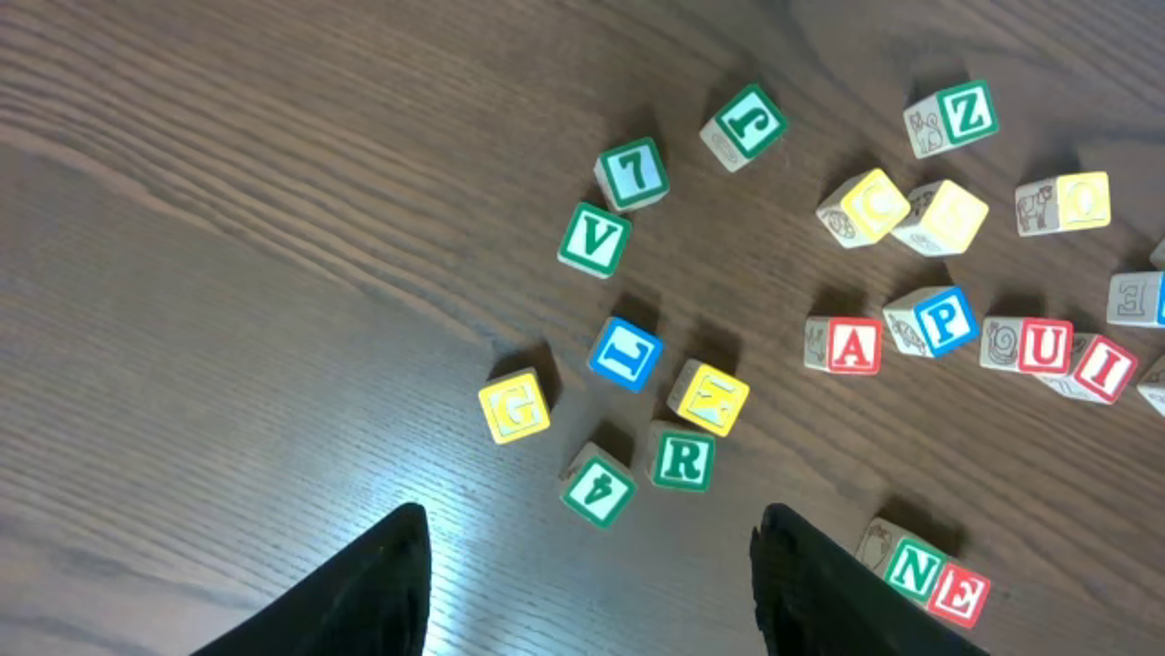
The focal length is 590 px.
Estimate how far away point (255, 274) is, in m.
0.323
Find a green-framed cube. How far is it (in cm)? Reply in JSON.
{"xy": [596, 237], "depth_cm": 30.4}
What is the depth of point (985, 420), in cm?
35.4
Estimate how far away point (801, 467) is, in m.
0.348
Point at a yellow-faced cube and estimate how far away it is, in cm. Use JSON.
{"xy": [512, 399], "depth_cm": 30.4}
